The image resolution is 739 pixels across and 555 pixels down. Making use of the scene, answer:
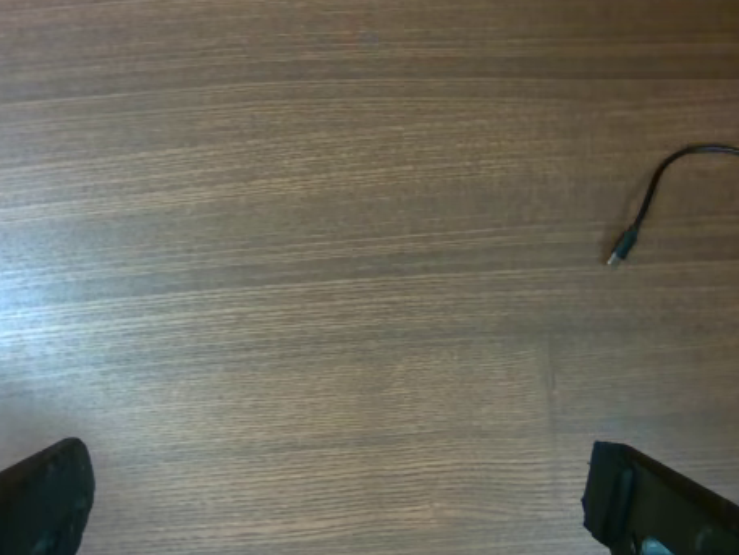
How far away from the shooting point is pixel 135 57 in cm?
33.5

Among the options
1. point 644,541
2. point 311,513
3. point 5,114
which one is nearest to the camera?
point 644,541

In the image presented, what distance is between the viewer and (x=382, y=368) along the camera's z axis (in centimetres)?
31.8

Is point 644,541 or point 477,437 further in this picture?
point 477,437

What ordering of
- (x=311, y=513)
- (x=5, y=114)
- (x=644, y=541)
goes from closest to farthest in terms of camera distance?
1. (x=644, y=541)
2. (x=311, y=513)
3. (x=5, y=114)

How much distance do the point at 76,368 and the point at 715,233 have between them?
15.94 inches

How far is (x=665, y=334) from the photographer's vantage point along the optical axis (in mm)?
327

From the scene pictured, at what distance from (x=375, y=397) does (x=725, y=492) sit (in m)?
0.214

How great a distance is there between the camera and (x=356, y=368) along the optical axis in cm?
31.7

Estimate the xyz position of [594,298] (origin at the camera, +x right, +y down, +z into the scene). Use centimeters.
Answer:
(13.8, 1.3, 32.8)

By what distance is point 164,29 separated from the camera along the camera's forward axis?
0.338m

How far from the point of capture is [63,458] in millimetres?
83

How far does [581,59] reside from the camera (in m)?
0.347

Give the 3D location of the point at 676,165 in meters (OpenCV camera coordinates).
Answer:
(0.196, -0.071, 0.341)

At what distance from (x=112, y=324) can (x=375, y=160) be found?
192 mm

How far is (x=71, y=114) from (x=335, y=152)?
0.568ft

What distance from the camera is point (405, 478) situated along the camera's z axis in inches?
12.24

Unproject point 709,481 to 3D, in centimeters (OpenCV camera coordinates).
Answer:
(20.1, 12.1, 31.8)

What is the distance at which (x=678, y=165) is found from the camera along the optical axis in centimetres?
34.1

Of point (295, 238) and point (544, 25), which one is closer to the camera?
point (295, 238)

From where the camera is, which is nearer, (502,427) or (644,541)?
(644,541)

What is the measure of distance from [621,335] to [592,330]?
1.8cm

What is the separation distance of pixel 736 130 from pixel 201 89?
0.347 metres
